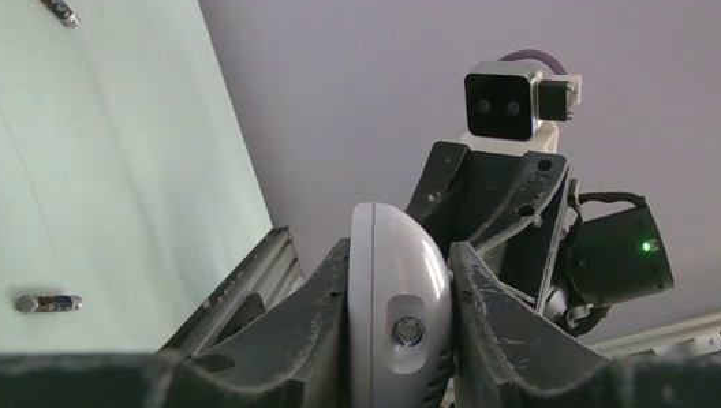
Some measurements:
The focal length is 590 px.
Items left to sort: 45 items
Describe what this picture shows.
A robot gripper holds a smooth, rounded white and grey device beside a pale tabletop with two small cylinders on it, with a camera-like unit and other black equipment against a plain, pale purplish-grey background.
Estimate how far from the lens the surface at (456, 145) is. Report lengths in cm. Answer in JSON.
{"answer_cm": 32.7}
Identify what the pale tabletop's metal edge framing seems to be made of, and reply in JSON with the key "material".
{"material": "metal"}
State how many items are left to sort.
There are 45 items left to sort.
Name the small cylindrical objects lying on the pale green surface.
Batteries, by their look
